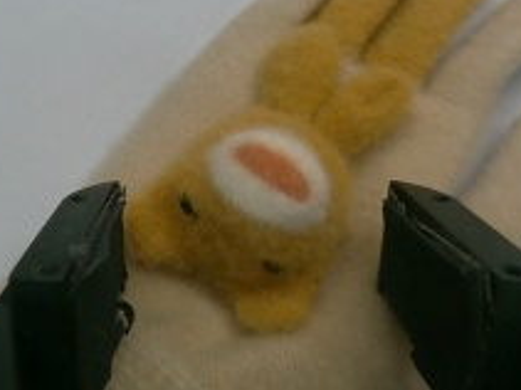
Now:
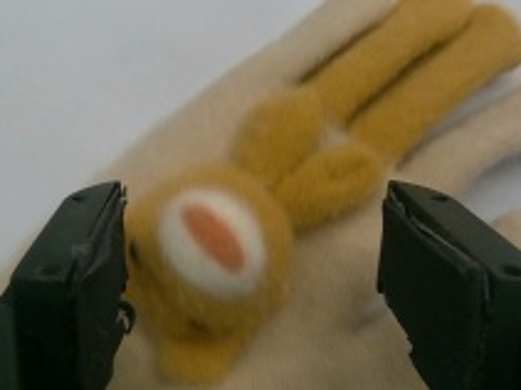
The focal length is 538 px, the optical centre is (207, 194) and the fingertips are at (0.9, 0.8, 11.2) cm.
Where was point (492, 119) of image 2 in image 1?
[498, 31]
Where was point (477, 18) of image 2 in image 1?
out of view
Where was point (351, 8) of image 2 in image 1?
out of view
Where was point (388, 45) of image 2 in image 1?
out of view
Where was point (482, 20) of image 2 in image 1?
out of view
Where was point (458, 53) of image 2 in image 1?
out of view
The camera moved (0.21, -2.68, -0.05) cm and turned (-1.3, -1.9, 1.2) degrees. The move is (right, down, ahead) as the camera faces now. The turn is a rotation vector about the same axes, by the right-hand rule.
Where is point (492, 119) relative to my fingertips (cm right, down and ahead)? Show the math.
In image 1: (498, 31)
Lens distortion: small
Corrected for the turn = (498, 31) rotated by (1.3, 1.9, -1.2) degrees = (520, 8)
Shift in y = 8 - 119 = -111 px
Pixels from centre = 8 - 194 = -186 px
Depth = (focal length · move down - pixels from centre · move ahead) / shift = (538 · (-2.68) - (-186) · (-0.05)) / (-111) = (-1441.84 - 9.3) / (-111) = -1451.14 / (-111) = 13.1 cm
Right of the camera = (x - centre x) · depth / focal length = (492 - 207) · 13.1 / 538 = 6.9 cm
Down from the camera = (y - centre y) · depth / focal length = (119 - 194) · 13.1 / 538 = -1.8 cm
Offset = (right, down, depth) - fingertips = (6.9, -1.8, 13.1) - (0.9, 0.8, 11.2) = (6.0, -2.6, 1.9) cm
Between the fingers? no
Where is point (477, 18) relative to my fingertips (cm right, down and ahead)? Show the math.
In image 1: out of view, so can't triangulate
Depth ≈ 14.8 cm
Right of the camera = (x - centre x) · depth / focal length = (477 - 207) · 14.8 / 538 = 7.4 cm
Down from the camera = (y - centre y) · depth / focal length = (18 - 194) · 14.8 / 538 = -4.8 cm
Offset = (right, down, depth) - fingertips = (7.4, -4.8, 14.8) - (0.9, 0.8, 11.2) = (6.5, -5.6, 3.6) cm
Between the fingers? no
